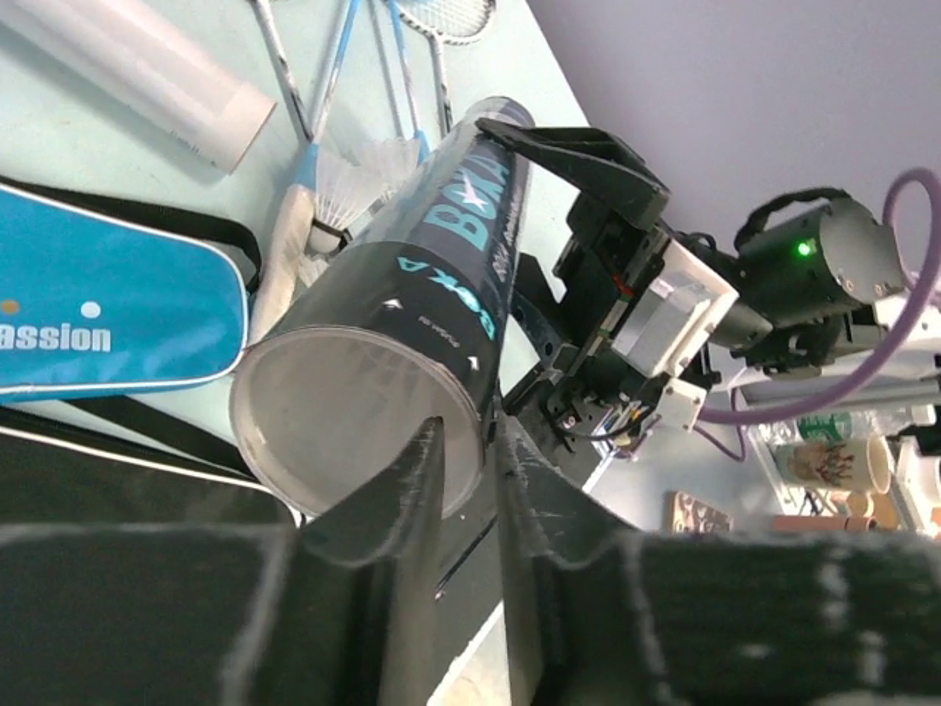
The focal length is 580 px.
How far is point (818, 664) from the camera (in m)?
0.030
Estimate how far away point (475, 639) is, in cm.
51.2
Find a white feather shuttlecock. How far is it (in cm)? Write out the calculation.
Location: (347, 187)
Edges: (314, 250), (354, 165)
Span in pixels = sqrt((354 - 314)^2 + (250 - 165)^2) = 94 px
Real span: about 7.5 cm
Depth = focal length * real span / span in pixels = 580 * 7.5 / 94 = 46.3 cm
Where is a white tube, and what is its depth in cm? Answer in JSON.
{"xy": [115, 43], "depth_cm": 36.3}
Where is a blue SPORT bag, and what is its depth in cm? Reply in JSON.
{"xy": [122, 305], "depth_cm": 36.3}
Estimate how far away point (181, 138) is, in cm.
40.4
